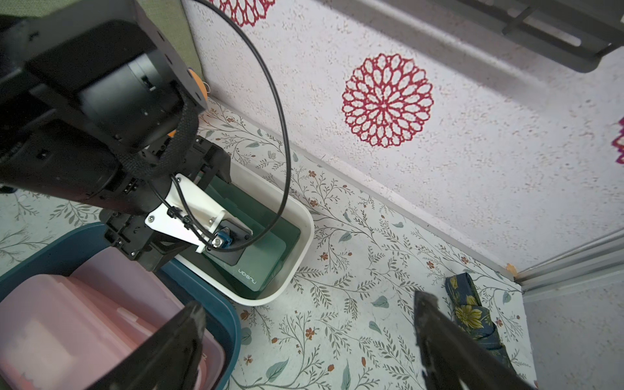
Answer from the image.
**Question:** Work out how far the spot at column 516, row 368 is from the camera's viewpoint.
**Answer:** 36.1 cm

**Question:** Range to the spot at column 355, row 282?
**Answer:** 37.9 cm

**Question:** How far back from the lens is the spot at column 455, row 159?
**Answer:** 42.7 cm

